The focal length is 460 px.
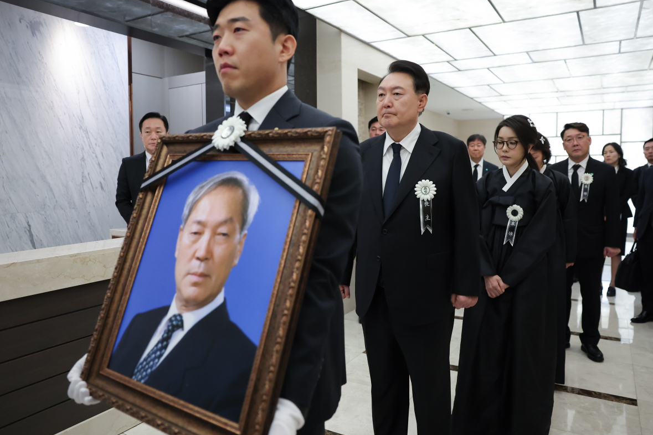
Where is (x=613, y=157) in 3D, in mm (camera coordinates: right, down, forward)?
(3979, -832, 6306)

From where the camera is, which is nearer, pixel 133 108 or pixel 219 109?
pixel 219 109

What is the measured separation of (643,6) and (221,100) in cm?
492

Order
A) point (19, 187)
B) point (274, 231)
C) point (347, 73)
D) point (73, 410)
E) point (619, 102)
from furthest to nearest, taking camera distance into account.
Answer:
point (619, 102), point (347, 73), point (19, 187), point (73, 410), point (274, 231)

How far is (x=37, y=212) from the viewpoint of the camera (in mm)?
4951

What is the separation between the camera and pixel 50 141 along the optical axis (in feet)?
16.8

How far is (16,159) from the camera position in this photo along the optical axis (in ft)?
15.7

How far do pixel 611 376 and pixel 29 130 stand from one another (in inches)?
230

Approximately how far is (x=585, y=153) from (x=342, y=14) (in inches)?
122

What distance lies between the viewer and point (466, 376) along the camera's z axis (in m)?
2.46

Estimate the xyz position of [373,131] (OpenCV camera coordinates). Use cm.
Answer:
(46, -83, 441)

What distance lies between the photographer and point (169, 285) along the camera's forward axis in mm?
924

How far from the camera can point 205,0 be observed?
13.7ft

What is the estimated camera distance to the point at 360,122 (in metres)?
7.51

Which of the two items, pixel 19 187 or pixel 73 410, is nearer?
pixel 73 410

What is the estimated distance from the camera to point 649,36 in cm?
642

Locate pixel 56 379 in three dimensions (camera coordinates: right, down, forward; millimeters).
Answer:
(-1320, 791, 2248)

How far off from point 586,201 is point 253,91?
3.65m

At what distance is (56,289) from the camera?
222 cm

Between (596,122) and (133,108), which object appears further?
(596,122)

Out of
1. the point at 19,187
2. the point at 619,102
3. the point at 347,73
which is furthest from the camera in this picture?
the point at 619,102

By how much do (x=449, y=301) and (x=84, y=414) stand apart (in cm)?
195

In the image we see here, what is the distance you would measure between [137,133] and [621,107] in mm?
13426
